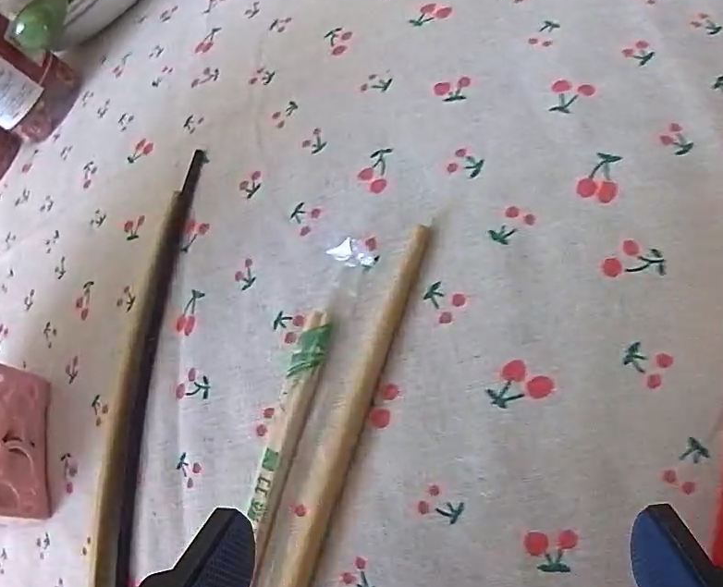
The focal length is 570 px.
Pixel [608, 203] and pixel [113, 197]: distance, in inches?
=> About 8.8 in
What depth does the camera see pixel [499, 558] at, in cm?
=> About 13.2 cm
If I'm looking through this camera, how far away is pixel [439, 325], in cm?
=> About 16.3 cm
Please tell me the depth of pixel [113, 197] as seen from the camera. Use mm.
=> About 261 mm
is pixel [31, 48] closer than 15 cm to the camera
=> No
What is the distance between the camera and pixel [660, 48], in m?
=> About 0.163 m
